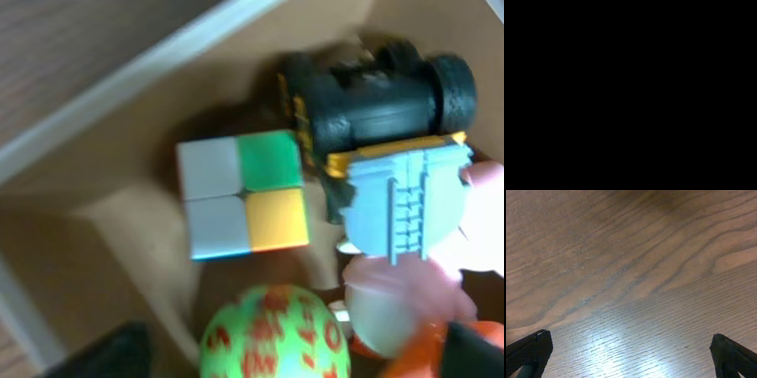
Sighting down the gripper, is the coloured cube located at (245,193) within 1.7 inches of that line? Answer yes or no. Yes
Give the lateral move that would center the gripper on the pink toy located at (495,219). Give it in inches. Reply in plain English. The lateral move that lines the hand up with the pink toy located at (495,219) is 3.3 inches right.
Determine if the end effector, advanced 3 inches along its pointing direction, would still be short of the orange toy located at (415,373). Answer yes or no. No
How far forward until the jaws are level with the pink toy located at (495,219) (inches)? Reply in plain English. Along the gripper's pointing direction, the pink toy located at (495,219) lies ahead of the fingertips by 2.8 inches.
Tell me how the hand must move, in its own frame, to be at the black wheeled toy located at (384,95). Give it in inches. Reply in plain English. Seen from the gripper's frame, the fingertips reach the black wheeled toy located at (384,95) by moving 1.4 inches right, 1.7 inches up and 3.0 inches forward.
